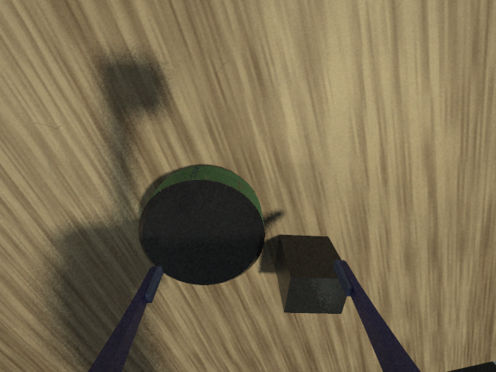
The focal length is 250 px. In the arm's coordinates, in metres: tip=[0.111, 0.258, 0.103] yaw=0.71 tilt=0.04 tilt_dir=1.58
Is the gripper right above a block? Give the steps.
Block: pixel (308, 275)
Spot straight below the gripper: (246, 230)
Offset right in the picture ≈ 0.041 m
Offset up in the picture ≈ -0.031 m
Picture right, in the arm's axes = (cos(yaw), sin(yaw)) = (cos(0.71), sin(0.71)) = (0.758, 0.652)
Picture up, in the arm's axes = (-sin(yaw), cos(yaw)) = (-0.652, 0.758)
Move = offset right × picture right + offset up × picture up = 0.041 × (0.758, 0.652) + (-0.031) × (-0.652, 0.758) = (0.051, 0.003) m
Goal = tip + move = (0.111, 0.258) + (0.051, 0.003) = (0.162, 0.261) m
Distance to move = √(0.051² + 0.003²) = 0.051 m
Lined up (within 0.02 m)? 0.051 ≥ 0.02, so no
